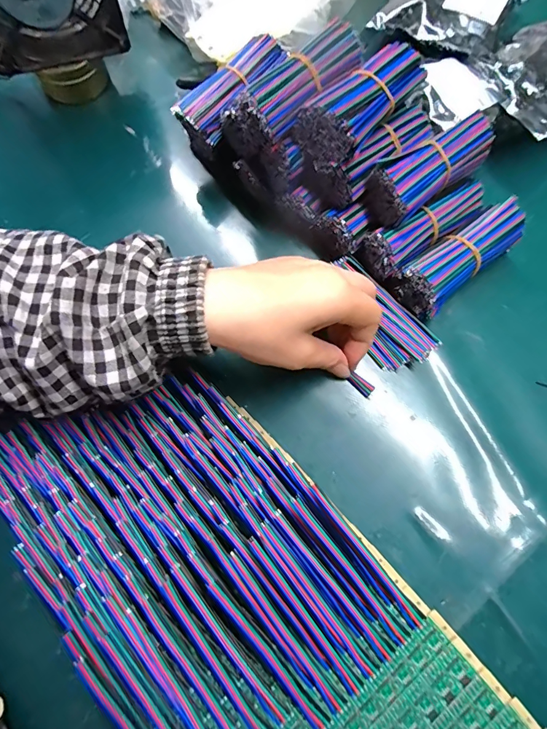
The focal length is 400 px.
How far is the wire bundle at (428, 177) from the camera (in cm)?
29.4
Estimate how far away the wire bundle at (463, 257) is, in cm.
30.7
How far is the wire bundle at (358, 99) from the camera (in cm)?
28.1
